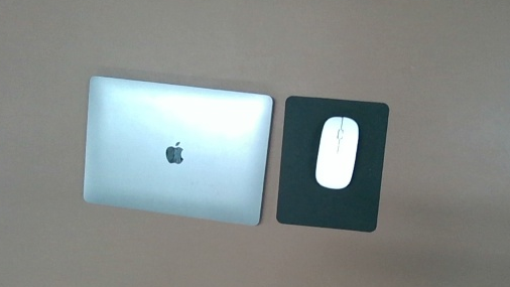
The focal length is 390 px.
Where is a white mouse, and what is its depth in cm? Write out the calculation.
Location: (339, 138)
Opposite edges: (331, 189), (343, 117)
Apparent span = sqrt((343 - 331)**2 + (189 - 117)**2) = 73 px
Real span ~ 11.4 cm
Depth = focal length * real span / apparent span = 390 * 11.4 / 73 = 60.9 cm
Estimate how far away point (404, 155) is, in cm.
62.2
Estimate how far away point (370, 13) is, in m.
0.600
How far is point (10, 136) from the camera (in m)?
0.656
